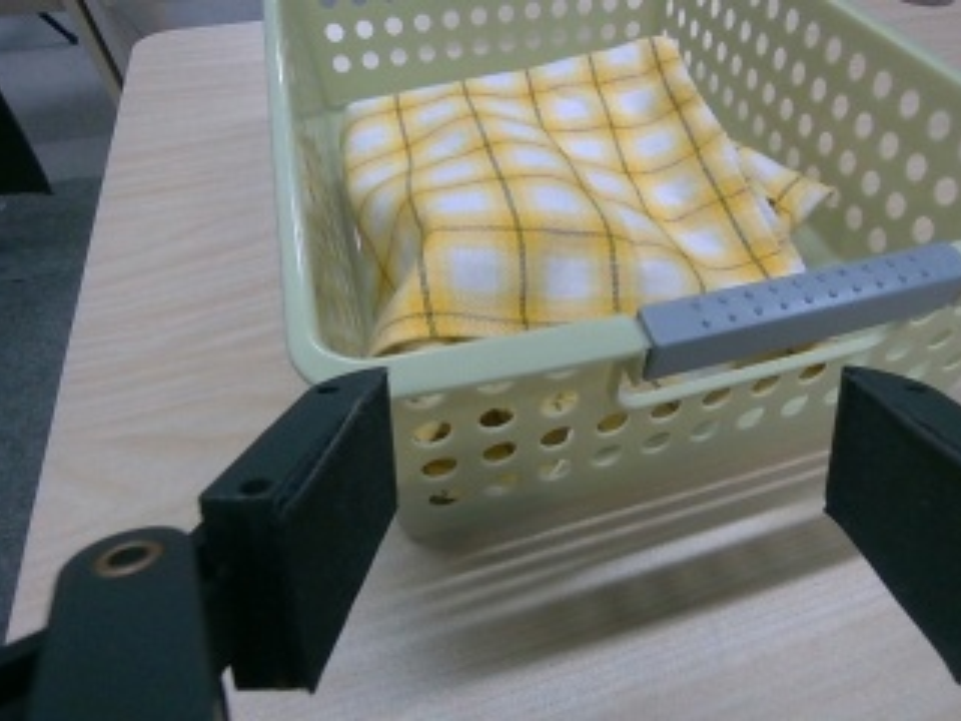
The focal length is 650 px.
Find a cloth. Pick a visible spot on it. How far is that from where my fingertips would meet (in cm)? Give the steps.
Where the fingertips would meet: at (616, 404), depth ≈ 11.4 cm
Cloth: at (563, 202), depth ≈ 20.7 cm
Forward = object depth - fingertip depth = 20.7 - 11.4 = 9.3 cm
Right of the fingertips ≈ -0.9 cm
Down from the fingertips ≈ -5.8 cm
Total distance = √(forward² + right² + down²) = √(9.3² + (-0.9)² + (-5.8)²) = 11.0 cm
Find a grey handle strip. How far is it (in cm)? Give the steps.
Location: (719, 325)
Opposite edges: (798, 276), (812, 340)
Apparent size = √((812 - 798)² + (340 - 276)²) = 66 px
Actual size ≈ 1.4 cm
Depth = focal length × actual size / apparent size = 650 × 1.4 / 66 = 13.8 cm
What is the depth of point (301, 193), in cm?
16.0
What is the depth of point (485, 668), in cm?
16.4
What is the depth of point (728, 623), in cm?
17.2
